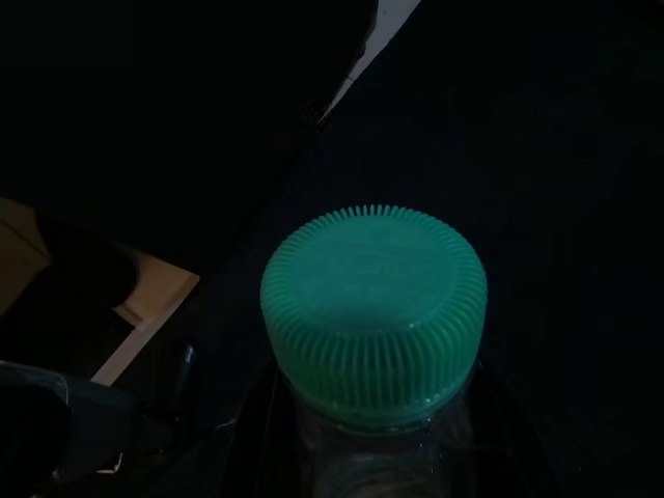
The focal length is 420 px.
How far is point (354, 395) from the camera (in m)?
0.074
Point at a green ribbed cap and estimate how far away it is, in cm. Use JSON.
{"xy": [375, 291], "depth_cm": 6.3}
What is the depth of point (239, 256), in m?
0.634
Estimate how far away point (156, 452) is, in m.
0.575
